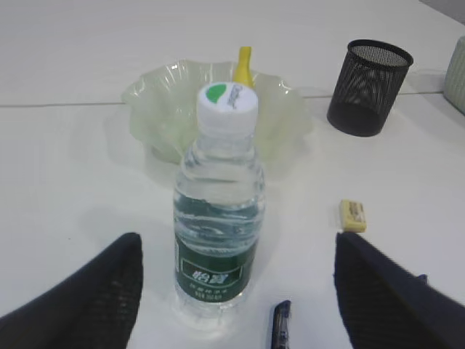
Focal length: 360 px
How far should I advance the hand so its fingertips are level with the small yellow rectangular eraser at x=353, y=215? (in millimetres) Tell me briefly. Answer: Close to 217 millimeters.
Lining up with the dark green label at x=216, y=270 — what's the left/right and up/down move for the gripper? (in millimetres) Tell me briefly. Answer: Shift it 14 millimeters to the left and 76 millimeters down.
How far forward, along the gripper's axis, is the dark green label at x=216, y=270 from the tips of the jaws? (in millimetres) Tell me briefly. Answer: 91 millimeters in the pointing direction.
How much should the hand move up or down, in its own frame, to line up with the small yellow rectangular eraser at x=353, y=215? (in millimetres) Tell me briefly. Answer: Shift 106 millimeters down.
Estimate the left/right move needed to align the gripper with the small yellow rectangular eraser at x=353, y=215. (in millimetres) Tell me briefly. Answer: Something like 117 millimeters to the right.
